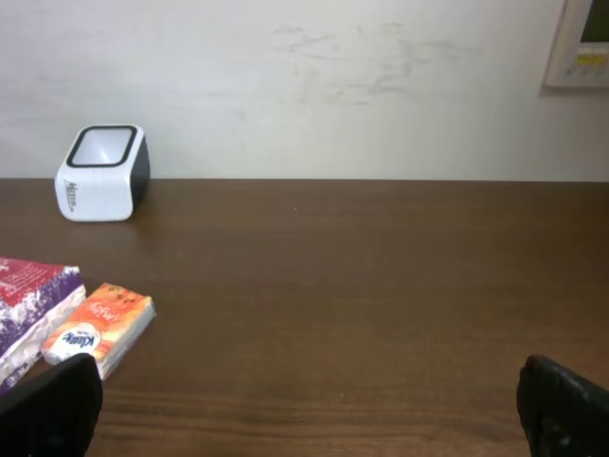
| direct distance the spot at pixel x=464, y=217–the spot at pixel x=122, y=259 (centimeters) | 41.4 |
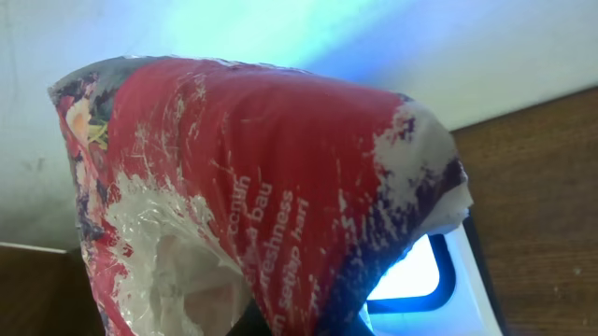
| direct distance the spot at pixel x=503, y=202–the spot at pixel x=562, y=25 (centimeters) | 9.6 |
